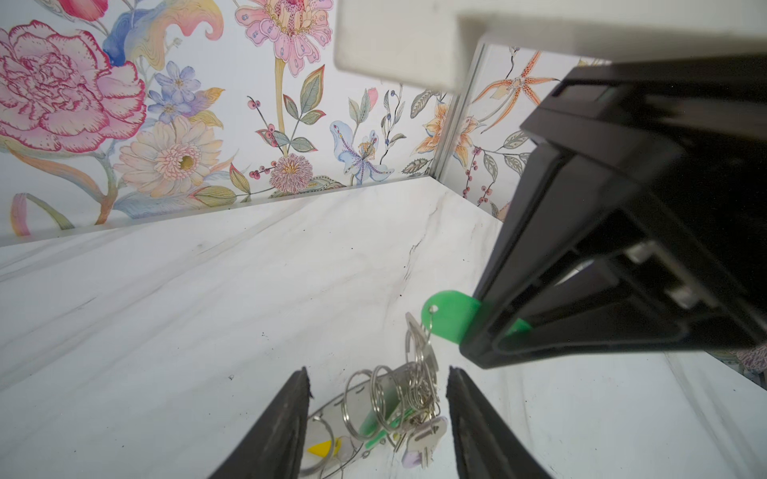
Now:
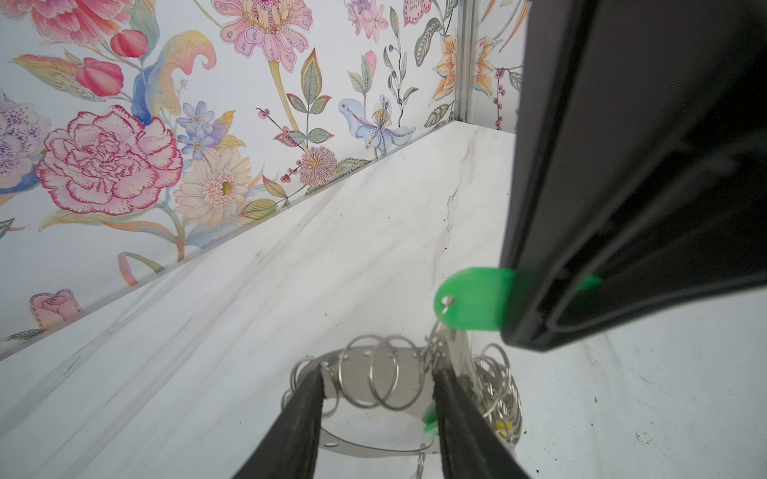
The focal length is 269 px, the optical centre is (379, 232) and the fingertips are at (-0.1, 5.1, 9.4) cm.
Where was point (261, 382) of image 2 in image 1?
[167, 398]
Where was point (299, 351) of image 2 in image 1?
[221, 370]
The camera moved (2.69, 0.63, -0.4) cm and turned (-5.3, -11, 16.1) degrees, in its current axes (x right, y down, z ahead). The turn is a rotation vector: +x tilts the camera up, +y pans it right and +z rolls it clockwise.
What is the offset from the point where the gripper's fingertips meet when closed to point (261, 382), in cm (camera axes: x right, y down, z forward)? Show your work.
Match in image 1: (167, 398)
Lens distortion: small, but non-square pixels can throw off triangulation
Estimated depth ~ 28.1 cm
Right of the camera ~ -12.3 cm
Down from the camera ~ 14.7 cm
From the fingertips = (right, down, depth) - fingertips = (-12.3, 14.7, 28.1) - (-0.1, 5.1, 9.4) = (-12.2, 9.6, 18.7) cm
Would the fingertips close on that exact spot? no
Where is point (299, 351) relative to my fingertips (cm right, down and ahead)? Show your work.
Match in image 1: (221, 370)
Lens distortion: small
Corrected for the turn = (221, 370) rotated by (5.3, 11, -16.1) degrees = (323, 358)
Parallax in x = 323 - 299 = 24 px
Pixels from centre = 323 - 379 = -56 px
Depth = (focal length * move right - pixels from centre * move ahead) / parallax = (269 * 2.69 - (-56) * (-0.4)) / 24 = (723.61 - 22.4) / 24 = 701.21 / 24 = 29.2 cm
Right of the camera ~ -8.7 cm
Down from the camera ~ 12.1 cm
From the fingertips = (right, down, depth) - fingertips = (-8.7, 12.1, 29.2) - (-0.1, 5.1, 9.4) = (-8.6, 7.0, 19.8) cm
Would the fingertips close on that exact spot? no
